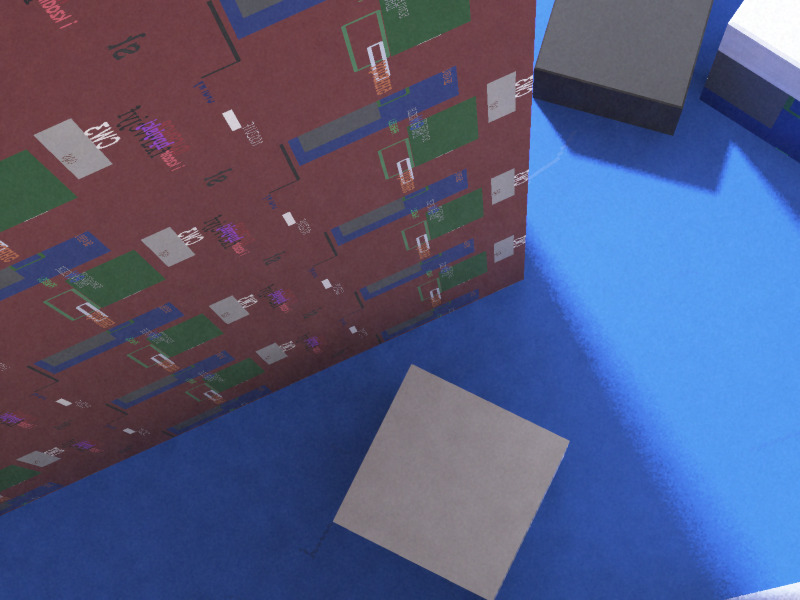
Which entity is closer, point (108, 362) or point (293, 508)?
point (108, 362)

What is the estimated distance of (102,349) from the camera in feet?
0.918

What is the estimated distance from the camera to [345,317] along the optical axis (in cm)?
34.2

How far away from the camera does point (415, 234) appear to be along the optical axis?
29.9 cm

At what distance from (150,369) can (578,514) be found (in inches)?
4.62

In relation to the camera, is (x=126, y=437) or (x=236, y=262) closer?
(x=236, y=262)

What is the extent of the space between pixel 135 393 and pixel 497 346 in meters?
0.098

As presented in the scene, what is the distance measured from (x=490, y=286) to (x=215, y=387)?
0.069 m

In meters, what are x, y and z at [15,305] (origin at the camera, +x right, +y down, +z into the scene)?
(-0.055, 0.001, 0.235)

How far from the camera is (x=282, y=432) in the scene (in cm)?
38.7

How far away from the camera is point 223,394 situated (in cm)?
36.4

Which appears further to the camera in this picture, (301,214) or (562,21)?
(562,21)

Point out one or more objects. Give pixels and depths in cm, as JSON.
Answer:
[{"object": "cube", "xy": [452, 482], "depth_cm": 34.5}]

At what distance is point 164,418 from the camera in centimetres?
36.1

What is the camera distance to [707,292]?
1.266 ft

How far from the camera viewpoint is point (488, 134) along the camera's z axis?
0.257 m

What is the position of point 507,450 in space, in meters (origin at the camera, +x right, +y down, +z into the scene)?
(0.022, 0.031, 0.345)
